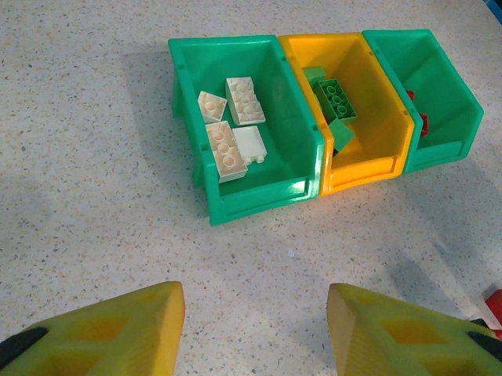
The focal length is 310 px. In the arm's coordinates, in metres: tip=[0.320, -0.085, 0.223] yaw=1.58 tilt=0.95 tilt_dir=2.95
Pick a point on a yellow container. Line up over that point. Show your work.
Yellow container: pixel (347, 56)
Spot straight below the gripper: (193, 321)
Gap right in the image ≈ 0.163 m
Gap up in the image ≈ 0.317 m
Image right, in the arm's axes = (cos(yaw), sin(yaw)) = (cos(1.58), sin(1.58)) = (-0.009, 1.000)
Image up, in the arm's axes = (-sin(yaw), cos(yaw)) = (-1.000, -0.009)
Move = gap right * image right + gap up * image up = 0.163 * (-0.009, 1.000) + 0.317 * (-1.000, -0.009) = (-0.318, 0.160) m
Goal = tip + move = (0.320, -0.085) + (-0.318, 0.160) = (0.002, 0.075) m
Length of the move = sqrt((-0.318)^2 + 0.160^2) = 0.356 m
Lined up already (within 0.02 m)? 0.356 >= 0.02, so no
